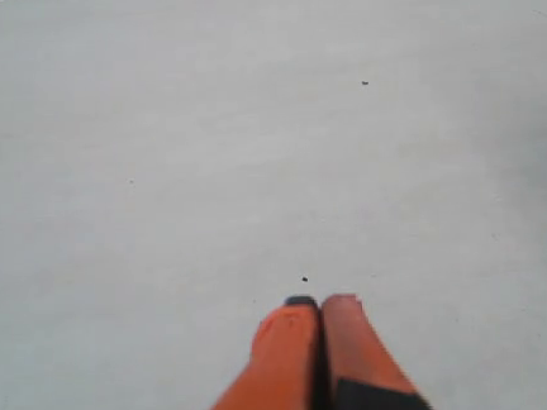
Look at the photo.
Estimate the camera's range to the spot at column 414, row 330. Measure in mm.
406 mm
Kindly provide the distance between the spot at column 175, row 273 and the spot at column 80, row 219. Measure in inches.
3.3 in
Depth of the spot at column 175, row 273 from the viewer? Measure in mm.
429 mm
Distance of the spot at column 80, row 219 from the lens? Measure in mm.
455 mm
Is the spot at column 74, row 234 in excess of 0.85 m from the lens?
No
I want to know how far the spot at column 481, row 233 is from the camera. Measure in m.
0.455 m
